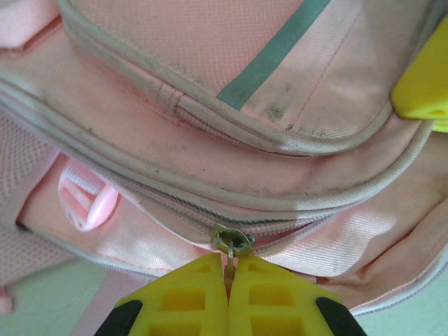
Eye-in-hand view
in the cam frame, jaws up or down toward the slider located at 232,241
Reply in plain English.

For the fingers to point right at the slider located at 232,241, the wrist-cam view says move up.

